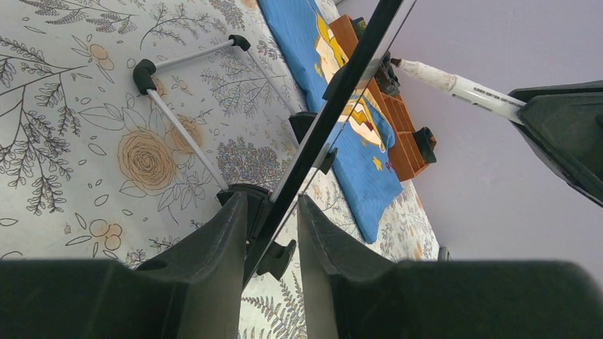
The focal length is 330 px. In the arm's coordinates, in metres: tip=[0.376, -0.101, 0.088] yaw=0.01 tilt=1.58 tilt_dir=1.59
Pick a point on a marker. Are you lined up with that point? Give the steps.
Marker: at (468, 91)
Where the gripper would land if it went straight down: (165, 247)
Gap right in the picture ~ 0.040 m
Gap up in the picture ~ 0.046 m
Picture right, in the arm's axes = (cos(yaw), sin(yaw)) = (cos(0.01), sin(0.01)) = (1.000, 0.010)
Picture up, in the arm's axes = (-sin(yaw), cos(yaw)) = (-0.010, 1.000)
Move = gap right * picture right + gap up * picture up = 0.040 * (1.000, 0.010) + 0.046 * (-0.010, 1.000) = (0.040, 0.046) m
Target = tip + move = (0.376, -0.101) + (0.040, 0.046) = (0.416, -0.055) m
Length of the move = sqrt(0.040**2 + 0.046**2) = 0.061 m
Lined up (within 0.02 m)? 0.061 >= 0.02, so no
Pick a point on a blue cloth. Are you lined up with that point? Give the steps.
Blue cloth: at (368, 181)
Where the gripper would land if it went straight down: (165, 247)
Gap right in the picture ~ 0.291 m
Gap up in the picture ~ 0.206 m
Picture right, in the arm's axes = (cos(yaw), sin(yaw)) = (cos(0.01), sin(0.01)) = (1.000, 0.010)
Picture up, in the arm's axes = (-sin(yaw), cos(yaw)) = (-0.010, 1.000)
Move = gap right * picture right + gap up * picture up = 0.291 * (1.000, 0.010) + 0.206 * (-0.010, 1.000) = (0.289, 0.209) m
Target = tip + move = (0.376, -0.101) + (0.289, 0.209) = (0.665, 0.108) m
Length of the move = sqrt(0.289**2 + 0.209**2) = 0.357 m
Lined up (within 0.02 m)? 0.357 >= 0.02, so no
